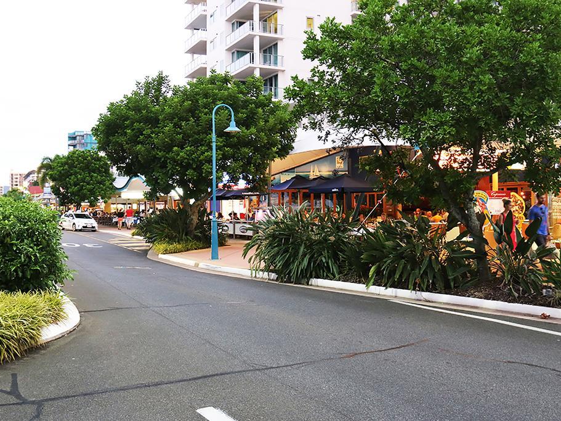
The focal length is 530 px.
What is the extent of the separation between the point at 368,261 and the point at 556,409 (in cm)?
688

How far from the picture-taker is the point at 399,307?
30.3ft

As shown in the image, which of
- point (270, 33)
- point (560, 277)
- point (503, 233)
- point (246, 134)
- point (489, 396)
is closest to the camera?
point (489, 396)

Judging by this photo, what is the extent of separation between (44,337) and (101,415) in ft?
9.51

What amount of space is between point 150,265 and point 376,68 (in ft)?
34.2

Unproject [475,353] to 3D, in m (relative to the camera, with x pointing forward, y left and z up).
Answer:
(6.33, -2.31, -1.70)

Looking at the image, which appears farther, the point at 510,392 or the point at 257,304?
the point at 257,304

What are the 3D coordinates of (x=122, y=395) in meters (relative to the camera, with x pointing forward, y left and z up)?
(4.90, 1.46, -1.71)

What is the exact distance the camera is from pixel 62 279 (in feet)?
28.1

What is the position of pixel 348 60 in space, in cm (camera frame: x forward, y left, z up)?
(1057, -136, 299)

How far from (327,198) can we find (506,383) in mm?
21172

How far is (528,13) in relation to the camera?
8.92m

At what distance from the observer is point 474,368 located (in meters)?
5.72

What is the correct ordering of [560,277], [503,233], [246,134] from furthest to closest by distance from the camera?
[246,134], [503,233], [560,277]

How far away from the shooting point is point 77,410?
179 inches

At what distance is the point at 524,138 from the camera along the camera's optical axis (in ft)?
29.2

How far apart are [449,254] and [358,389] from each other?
19.4 feet

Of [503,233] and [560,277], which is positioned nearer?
[560,277]

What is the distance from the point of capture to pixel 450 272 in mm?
10091

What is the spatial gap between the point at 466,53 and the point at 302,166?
1867 centimetres

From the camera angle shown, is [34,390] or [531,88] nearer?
[34,390]

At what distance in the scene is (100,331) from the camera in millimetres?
7462

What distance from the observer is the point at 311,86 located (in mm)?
11061
